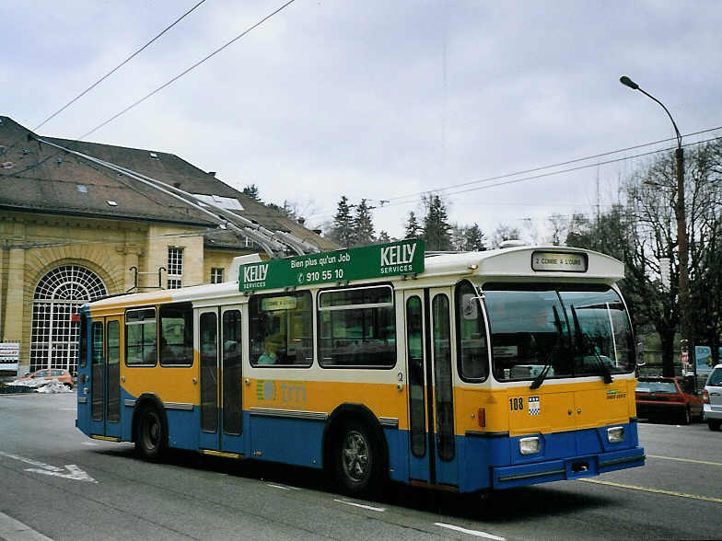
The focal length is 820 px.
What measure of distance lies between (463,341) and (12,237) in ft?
38.6

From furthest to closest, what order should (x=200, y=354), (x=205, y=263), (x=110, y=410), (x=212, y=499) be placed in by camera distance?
(x=205, y=263) > (x=110, y=410) > (x=200, y=354) > (x=212, y=499)

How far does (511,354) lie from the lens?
729 centimetres

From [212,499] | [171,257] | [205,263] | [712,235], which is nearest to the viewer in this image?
[712,235]

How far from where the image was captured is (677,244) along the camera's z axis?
6857 millimetres

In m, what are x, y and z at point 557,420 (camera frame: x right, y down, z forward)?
(1.76, 1.34, 7.40)

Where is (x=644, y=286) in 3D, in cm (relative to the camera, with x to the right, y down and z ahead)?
(274, 16, 799)

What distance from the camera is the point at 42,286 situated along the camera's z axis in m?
20.5

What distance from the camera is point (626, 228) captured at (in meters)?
7.87

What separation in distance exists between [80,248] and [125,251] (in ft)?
3.92

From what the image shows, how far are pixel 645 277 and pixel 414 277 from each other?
219 cm

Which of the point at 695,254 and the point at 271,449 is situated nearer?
the point at 695,254

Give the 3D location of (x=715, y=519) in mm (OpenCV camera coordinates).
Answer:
(3009, 2117, 7014)

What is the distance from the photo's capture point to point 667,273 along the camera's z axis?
7.30 m

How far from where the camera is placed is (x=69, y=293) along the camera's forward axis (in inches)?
911

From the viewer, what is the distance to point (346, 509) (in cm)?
791

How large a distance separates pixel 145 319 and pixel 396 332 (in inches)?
216

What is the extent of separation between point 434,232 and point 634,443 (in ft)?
12.8

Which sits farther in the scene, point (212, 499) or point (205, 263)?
point (205, 263)

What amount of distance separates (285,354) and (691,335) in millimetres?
4436

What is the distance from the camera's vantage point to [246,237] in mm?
11581

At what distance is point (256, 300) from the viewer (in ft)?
33.0

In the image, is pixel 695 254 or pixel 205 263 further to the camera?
pixel 205 263
